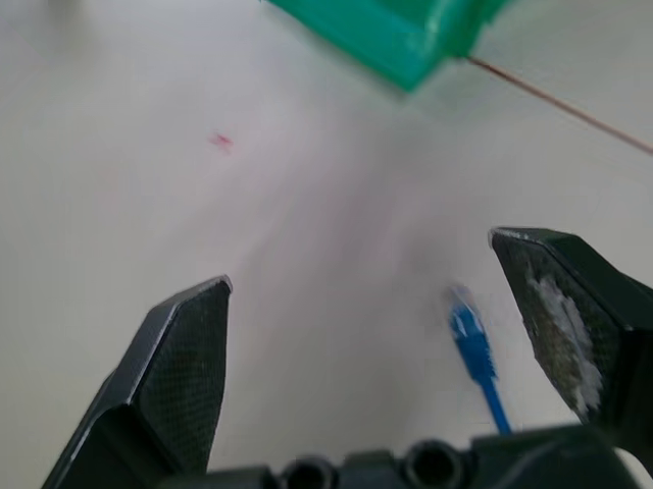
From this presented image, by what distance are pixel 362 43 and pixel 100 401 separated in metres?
0.206

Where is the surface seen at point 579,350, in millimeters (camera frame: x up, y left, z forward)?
(-18, -44, 68)

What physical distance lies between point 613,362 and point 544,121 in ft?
0.581

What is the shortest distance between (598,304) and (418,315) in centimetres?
10.8

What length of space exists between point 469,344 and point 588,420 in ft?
0.308

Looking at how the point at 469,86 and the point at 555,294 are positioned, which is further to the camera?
the point at 469,86

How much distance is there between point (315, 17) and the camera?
0.716 ft

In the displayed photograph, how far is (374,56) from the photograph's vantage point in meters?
0.210

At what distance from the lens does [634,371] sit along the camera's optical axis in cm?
5.8

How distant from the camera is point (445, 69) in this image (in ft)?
0.718

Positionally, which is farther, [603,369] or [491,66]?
[491,66]

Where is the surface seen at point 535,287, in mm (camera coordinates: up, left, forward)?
(-9, -43, 81)

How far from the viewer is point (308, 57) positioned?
243mm

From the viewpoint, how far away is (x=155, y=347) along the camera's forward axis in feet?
0.224

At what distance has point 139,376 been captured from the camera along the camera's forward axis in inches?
2.50

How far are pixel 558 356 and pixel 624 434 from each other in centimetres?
1.6

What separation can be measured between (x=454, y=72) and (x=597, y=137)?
0.079m

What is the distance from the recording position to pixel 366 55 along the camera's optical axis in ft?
0.694

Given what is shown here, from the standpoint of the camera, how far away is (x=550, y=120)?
20.3 cm

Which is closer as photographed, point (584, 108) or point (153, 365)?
point (153, 365)

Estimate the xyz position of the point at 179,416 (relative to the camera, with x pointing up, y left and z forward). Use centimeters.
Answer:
(-3.0, 2.5, 7.0)
